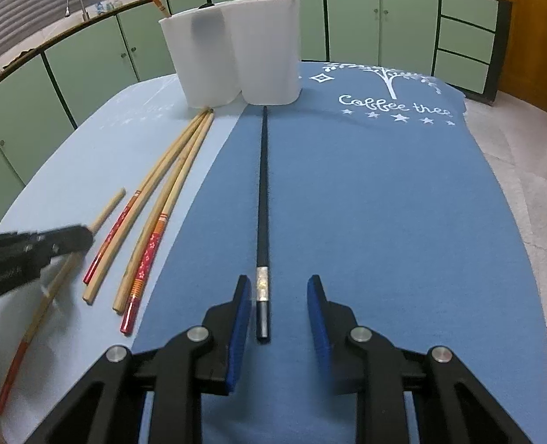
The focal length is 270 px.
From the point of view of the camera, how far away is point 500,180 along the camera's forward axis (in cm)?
83.5

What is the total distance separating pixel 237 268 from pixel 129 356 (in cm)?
9.2

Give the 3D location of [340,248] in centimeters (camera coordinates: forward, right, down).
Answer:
(15.5, 3.9, 1.6)

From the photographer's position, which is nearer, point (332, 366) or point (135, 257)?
point (332, 366)

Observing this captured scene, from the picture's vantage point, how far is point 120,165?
246 mm

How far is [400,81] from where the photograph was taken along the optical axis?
303mm

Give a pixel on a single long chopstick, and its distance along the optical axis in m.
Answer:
[262, 194], 0.186 m

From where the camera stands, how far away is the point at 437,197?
170mm

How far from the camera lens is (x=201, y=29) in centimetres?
21.8

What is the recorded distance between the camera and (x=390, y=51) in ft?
4.491

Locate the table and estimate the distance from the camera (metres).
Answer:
(388, 203), 0.172 metres

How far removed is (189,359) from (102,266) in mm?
131

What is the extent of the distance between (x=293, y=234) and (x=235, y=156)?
3.85 inches

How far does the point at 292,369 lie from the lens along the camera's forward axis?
0.374 feet

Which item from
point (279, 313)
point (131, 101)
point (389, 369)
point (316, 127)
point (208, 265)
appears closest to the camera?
point (389, 369)

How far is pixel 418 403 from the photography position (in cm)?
6.1

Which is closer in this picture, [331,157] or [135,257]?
[135,257]

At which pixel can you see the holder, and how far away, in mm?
[239,47], 235 mm

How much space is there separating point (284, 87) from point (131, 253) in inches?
8.74

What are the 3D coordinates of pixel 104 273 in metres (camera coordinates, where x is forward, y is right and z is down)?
(0.159, -0.117, 0.036)
